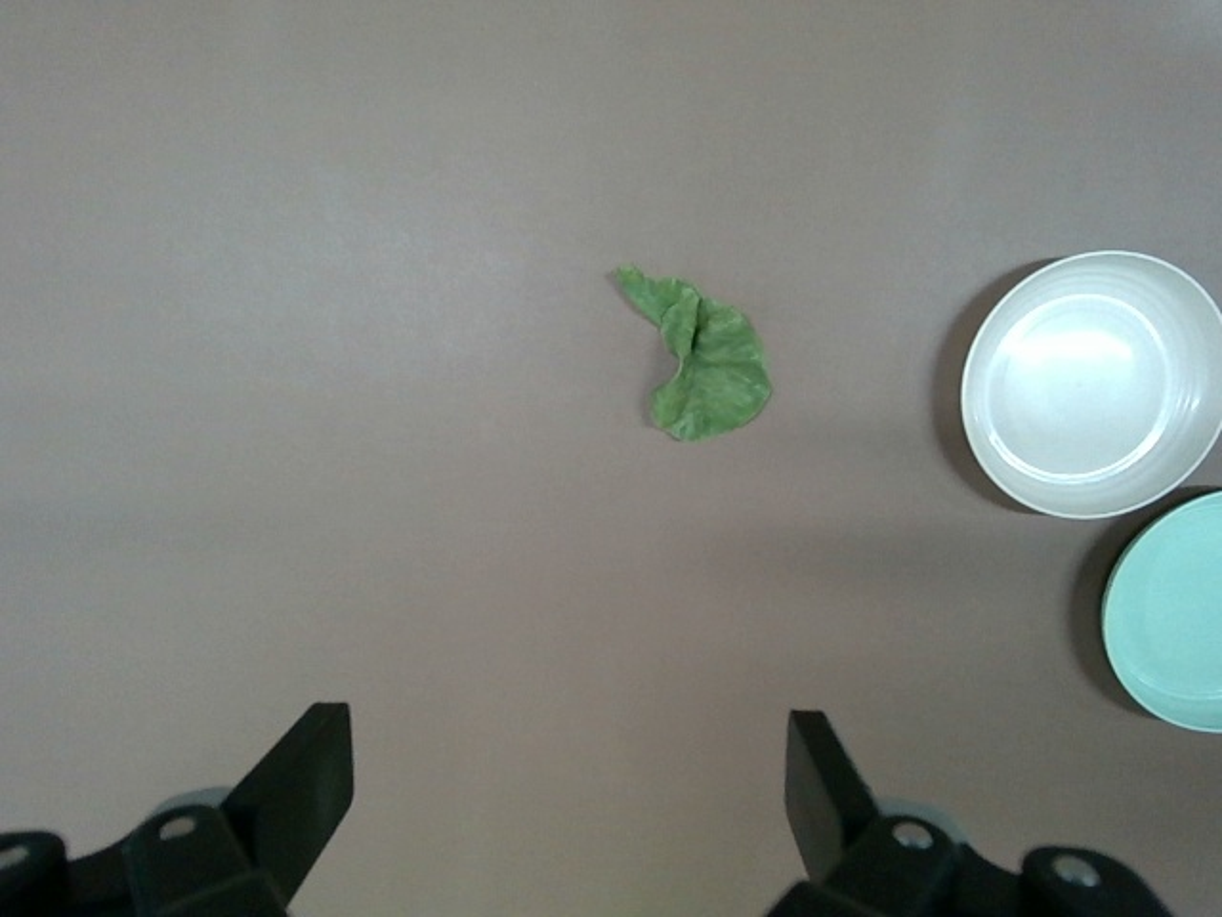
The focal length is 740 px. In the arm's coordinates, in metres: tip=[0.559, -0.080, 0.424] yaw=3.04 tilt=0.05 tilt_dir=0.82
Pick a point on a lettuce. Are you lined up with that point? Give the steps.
Lettuce: pixel (703, 358)
Spot straight below the gripper: (620, 477)
Gap right in the image ~ 0.065 m
Gap up in the image ~ 0.092 m
Image right, in the arm's axes = (cos(yaw), sin(yaw)) = (cos(3.04), sin(3.04)) = (-0.995, 0.101)
Image up, in the arm's axes = (-sin(yaw), cos(yaw)) = (-0.101, -0.995)
Move = gap right * image right + gap up * image up = 0.065 * (-0.995, 0.101) + 0.092 * (-0.101, -0.995) = (-0.074, -0.085) m
Goal = tip + move = (0.559, -0.080) + (-0.074, -0.085) = (0.485, -0.165) m
Length of the move = sqrt((-0.074)**2 + (-0.085)**2) = 0.113 m
Lined up (within 0.02 m)? 0.113 >= 0.02, so no
